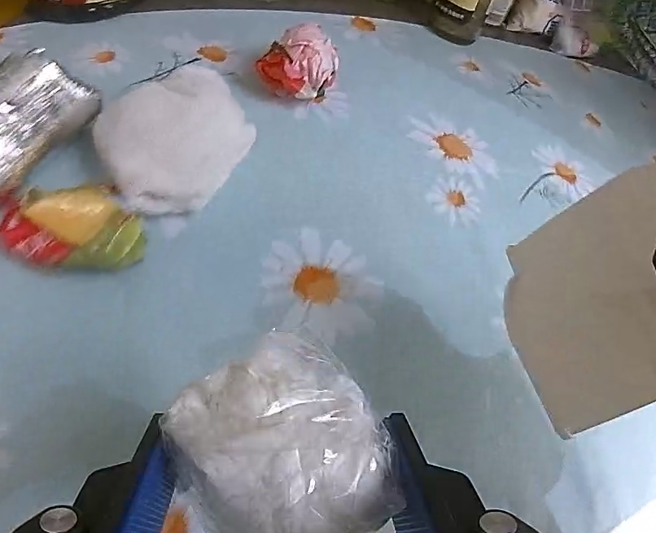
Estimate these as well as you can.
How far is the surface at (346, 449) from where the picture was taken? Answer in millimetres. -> Maybe 102 millimetres.
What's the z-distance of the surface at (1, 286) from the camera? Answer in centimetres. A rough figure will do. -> About 19 centimetres from the camera.
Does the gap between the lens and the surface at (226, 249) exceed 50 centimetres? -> no
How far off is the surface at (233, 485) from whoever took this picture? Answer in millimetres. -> Roughly 92 millimetres.
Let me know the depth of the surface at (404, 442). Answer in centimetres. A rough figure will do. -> The surface at (404, 442) sits about 10 centimetres away.
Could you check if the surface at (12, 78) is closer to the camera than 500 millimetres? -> yes
